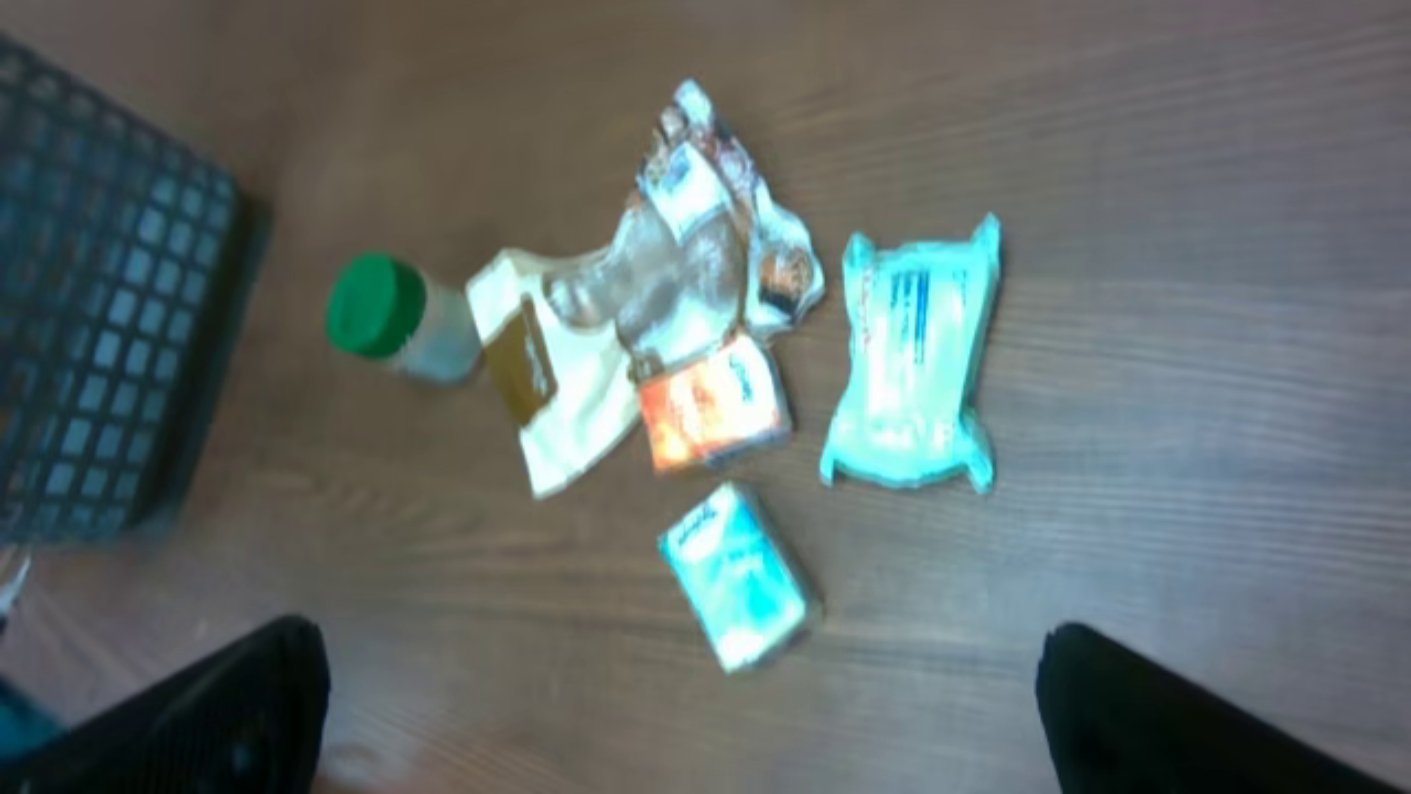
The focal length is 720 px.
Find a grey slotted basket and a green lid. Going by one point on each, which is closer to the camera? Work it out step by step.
Grey slotted basket: pixel (120, 208), depth ≈ 57.5 cm
Green lid: pixel (380, 290), depth ≈ 43.5 cm
Comparison: 43.5 < 57.5
Closer: green lid
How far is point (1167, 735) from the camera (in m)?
0.070
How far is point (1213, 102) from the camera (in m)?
0.314
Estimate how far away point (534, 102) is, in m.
0.546
